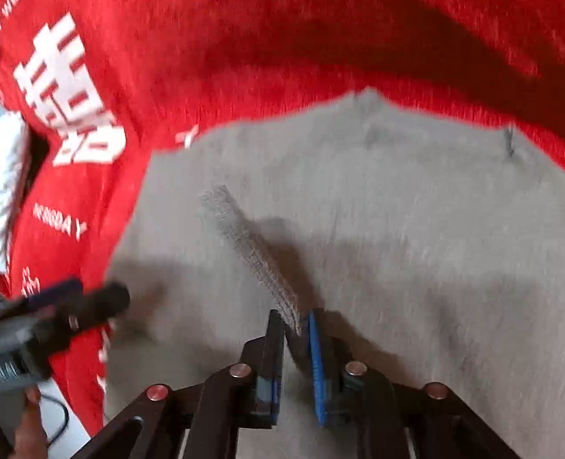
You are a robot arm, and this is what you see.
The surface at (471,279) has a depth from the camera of 121 mm.
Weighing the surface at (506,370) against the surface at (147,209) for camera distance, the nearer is the surface at (506,370).
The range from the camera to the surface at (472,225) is 132 mm.
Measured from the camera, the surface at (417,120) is 171 mm away.
